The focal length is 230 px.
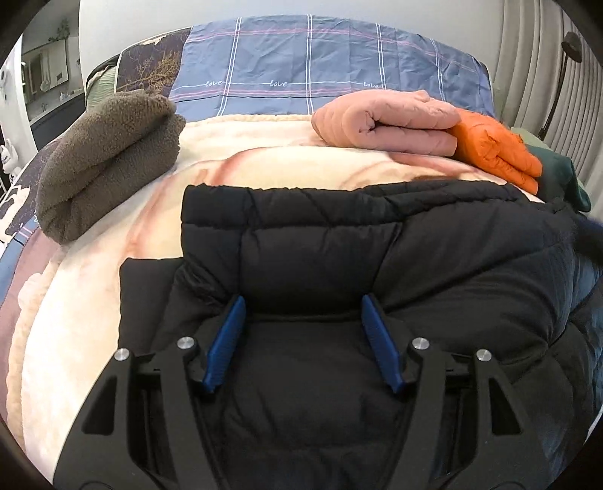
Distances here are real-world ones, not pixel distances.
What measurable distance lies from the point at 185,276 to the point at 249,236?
0.039 meters

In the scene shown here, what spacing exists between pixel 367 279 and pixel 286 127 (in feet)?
1.701

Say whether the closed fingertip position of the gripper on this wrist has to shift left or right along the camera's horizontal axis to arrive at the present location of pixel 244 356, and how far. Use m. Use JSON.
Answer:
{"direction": "left", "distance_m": 0.026}

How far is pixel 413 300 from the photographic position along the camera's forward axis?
0.109 m

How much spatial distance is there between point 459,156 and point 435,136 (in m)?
0.063

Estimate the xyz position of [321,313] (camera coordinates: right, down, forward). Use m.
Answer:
(0.010, 0.038, 0.117)

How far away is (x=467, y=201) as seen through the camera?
12.3cm

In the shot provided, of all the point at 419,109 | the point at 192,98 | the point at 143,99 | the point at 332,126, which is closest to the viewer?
the point at 143,99

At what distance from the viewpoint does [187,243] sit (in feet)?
0.368

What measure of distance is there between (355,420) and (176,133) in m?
0.350

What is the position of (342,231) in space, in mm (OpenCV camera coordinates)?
(21, -4, 119)

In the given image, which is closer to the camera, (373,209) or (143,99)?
(373,209)

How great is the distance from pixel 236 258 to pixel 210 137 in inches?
19.65

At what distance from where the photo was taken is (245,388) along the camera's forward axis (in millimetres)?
78

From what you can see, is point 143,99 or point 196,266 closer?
point 196,266

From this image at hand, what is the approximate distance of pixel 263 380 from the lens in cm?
8.2

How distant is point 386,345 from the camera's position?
7.8 centimetres

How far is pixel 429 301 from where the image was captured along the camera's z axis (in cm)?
10.8

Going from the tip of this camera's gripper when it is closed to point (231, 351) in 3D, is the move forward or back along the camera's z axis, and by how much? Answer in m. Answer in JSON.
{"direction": "back", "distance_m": 0.044}

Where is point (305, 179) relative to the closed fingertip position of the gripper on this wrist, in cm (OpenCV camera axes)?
(0.3, -9.7, 10.6)

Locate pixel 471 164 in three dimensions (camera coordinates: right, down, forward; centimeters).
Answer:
(29.4, -13.0, 31.0)

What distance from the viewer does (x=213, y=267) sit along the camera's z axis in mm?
110

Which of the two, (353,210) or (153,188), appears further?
(153,188)

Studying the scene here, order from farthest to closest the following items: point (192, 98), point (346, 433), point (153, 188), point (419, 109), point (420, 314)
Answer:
point (192, 98) > point (419, 109) > point (153, 188) > point (420, 314) > point (346, 433)

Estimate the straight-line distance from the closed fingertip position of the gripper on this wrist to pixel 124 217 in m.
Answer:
0.228

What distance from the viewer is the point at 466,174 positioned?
27.4cm

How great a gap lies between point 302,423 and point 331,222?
96 mm
